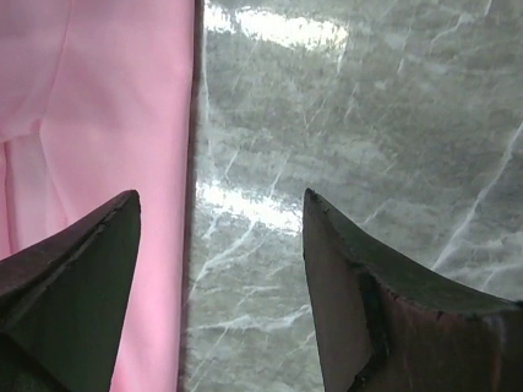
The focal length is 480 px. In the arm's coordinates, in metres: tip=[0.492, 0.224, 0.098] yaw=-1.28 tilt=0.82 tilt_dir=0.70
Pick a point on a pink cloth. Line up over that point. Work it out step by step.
Pink cloth: at (34, 99)
Spot straight below the gripper: (293, 161)
Offset right in the image ≈ -0.150 m
Offset up in the image ≈ 0.025 m
Image right, in the arm's axes = (cos(yaw), sin(yaw)) = (cos(-1.28), sin(-1.28)) = (0.287, -0.958)
Image up, in the arm's axes = (-sin(yaw), cos(yaw)) = (0.958, 0.287)
Move = offset right × image right + offset up × image up = -0.150 × (0.287, -0.958) + 0.025 × (0.958, 0.287) = (-0.019, 0.151) m
Target = tip + move = (0.492, 0.224) + (-0.019, 0.151) = (0.473, 0.375) m
Distance to move = √((-0.019)² + 0.151²) = 0.152 m
Lined up before moving (within 0.02 m)? 0.152 ≥ 0.02, so no
